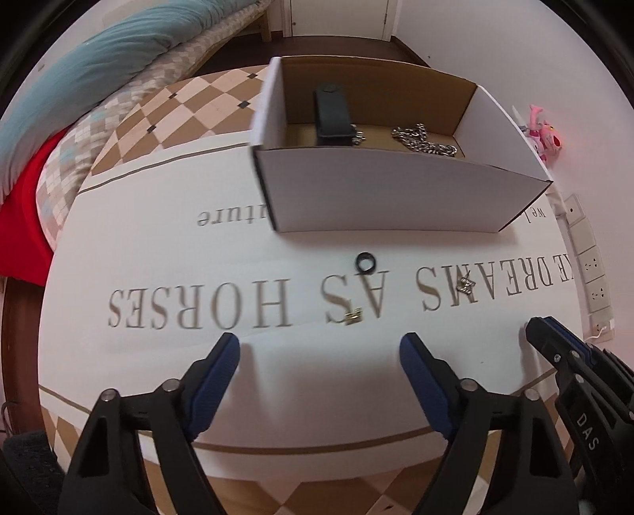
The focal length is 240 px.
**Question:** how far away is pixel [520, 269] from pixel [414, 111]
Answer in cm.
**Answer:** 16.6 cm

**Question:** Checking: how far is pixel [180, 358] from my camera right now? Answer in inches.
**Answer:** 4.9 in

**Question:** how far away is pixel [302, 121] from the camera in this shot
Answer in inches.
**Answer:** 7.4 in

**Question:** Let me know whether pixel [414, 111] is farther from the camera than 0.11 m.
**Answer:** yep

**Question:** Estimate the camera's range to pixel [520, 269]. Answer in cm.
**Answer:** 14.8 cm

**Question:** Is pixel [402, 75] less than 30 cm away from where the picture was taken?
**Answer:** yep

